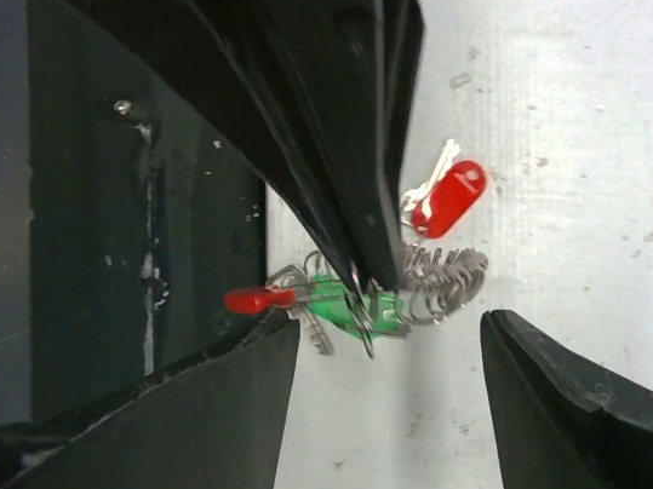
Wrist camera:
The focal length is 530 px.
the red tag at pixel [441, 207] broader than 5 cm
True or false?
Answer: false
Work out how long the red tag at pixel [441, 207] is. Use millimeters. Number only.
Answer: 49
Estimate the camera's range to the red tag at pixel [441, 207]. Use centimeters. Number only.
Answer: 28.6
